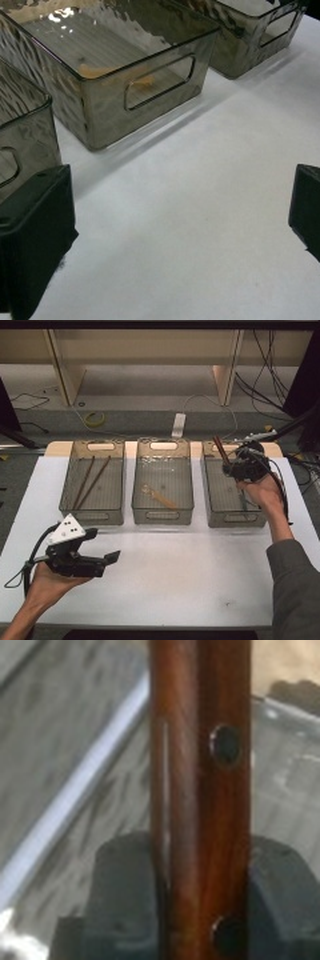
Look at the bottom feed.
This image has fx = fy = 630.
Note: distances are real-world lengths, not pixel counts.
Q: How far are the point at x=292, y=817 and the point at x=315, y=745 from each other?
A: 3.8cm
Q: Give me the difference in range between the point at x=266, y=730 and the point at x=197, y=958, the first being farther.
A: 18.9cm
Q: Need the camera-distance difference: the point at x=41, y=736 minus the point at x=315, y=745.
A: -5.0cm
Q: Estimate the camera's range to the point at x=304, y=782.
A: 26.1cm
